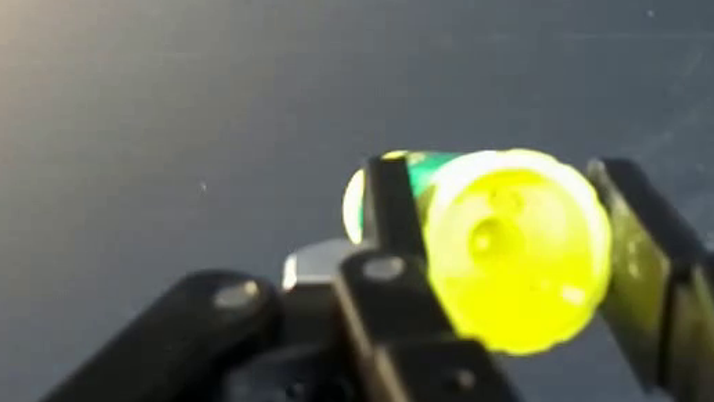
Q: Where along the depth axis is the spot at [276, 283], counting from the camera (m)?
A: Looks like 0.417 meters.
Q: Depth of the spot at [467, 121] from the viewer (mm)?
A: About 386 millimeters from the camera.
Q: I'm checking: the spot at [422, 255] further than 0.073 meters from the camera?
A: Yes.
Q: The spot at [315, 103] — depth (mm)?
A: It's 390 millimeters away.
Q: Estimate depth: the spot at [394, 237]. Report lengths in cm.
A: About 13.9 centimeters.
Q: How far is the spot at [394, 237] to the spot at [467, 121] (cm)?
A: Around 25.2 centimeters, point to point.
